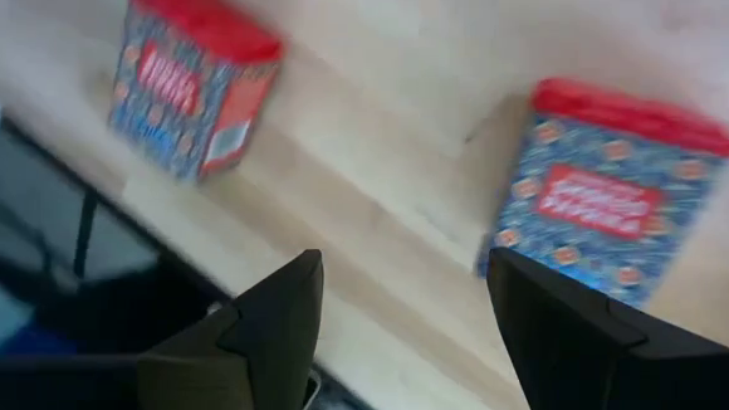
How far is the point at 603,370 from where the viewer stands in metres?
0.07

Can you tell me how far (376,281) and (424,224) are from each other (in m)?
0.05

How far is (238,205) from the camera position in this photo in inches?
10.79

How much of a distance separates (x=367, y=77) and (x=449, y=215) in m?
0.08

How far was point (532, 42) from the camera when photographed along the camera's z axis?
0.17m

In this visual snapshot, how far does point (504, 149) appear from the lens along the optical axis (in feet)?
0.63

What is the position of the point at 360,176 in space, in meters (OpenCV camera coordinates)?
(-0.002, -0.016, 0.229)

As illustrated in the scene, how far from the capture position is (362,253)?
0.25m

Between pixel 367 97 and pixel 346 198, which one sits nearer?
pixel 367 97

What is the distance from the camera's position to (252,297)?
0.08 m

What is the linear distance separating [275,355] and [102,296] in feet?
1.28

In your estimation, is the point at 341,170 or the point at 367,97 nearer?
the point at 367,97

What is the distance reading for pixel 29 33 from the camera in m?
0.29

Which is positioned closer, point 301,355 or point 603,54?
point 301,355

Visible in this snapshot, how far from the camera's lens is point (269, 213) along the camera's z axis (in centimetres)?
26.5

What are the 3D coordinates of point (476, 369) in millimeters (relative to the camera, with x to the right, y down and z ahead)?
(69, 100, 248)

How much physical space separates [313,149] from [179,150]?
70mm

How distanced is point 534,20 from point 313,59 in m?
0.11

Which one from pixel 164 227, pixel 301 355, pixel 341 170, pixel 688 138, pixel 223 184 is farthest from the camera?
pixel 164 227

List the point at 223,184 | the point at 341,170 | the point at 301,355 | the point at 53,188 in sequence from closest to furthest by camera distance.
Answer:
the point at 301,355 → the point at 341,170 → the point at 223,184 → the point at 53,188

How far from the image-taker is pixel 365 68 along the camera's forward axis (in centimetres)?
20.4

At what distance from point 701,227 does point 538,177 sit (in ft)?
0.29

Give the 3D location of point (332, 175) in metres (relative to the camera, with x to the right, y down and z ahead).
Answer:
(-0.018, -0.017, 0.236)
